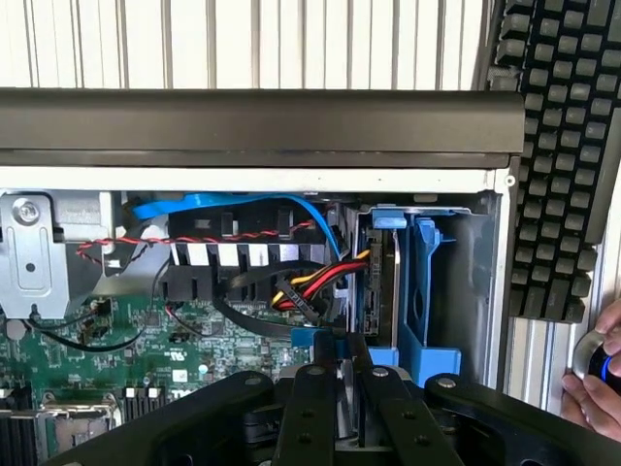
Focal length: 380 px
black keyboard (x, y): column 563, row 146
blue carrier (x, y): column 422, row 292
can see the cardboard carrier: no
